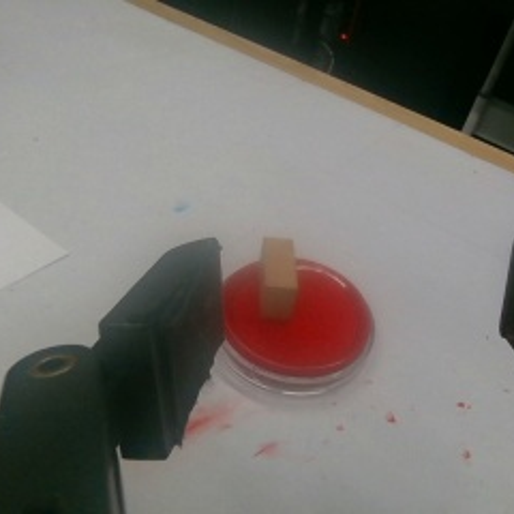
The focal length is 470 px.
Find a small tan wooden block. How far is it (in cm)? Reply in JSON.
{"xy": [279, 255], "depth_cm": 22.1}
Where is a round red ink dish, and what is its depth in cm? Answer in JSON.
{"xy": [298, 356], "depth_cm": 20.7}
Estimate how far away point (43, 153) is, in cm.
30.2
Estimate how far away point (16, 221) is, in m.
0.251
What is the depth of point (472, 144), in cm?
52.3
